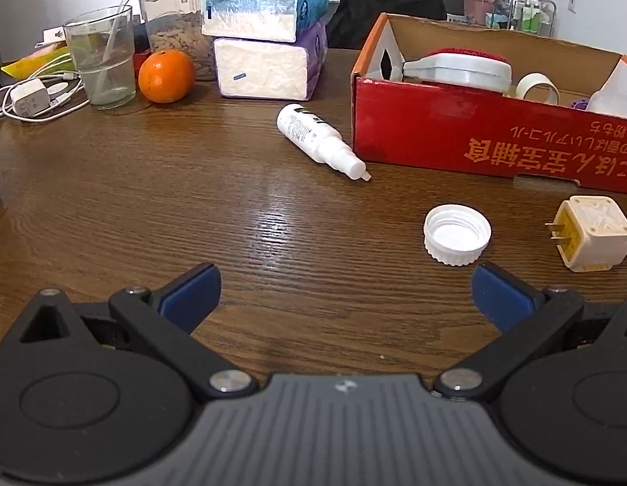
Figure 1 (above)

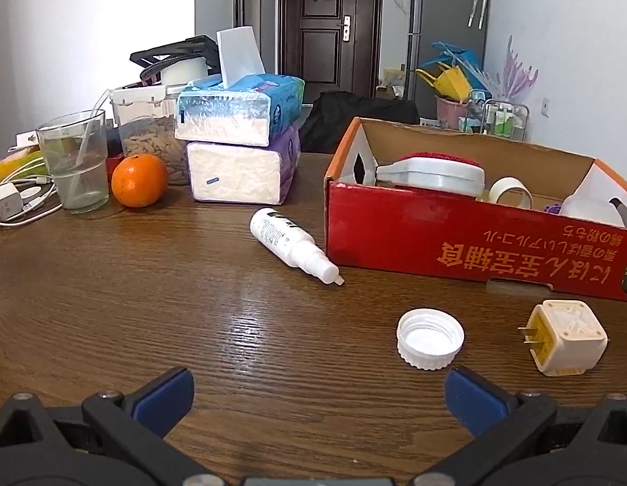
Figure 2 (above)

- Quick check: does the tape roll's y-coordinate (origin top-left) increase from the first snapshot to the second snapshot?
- yes
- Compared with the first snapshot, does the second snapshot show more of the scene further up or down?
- up
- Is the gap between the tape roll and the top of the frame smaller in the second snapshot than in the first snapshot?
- no
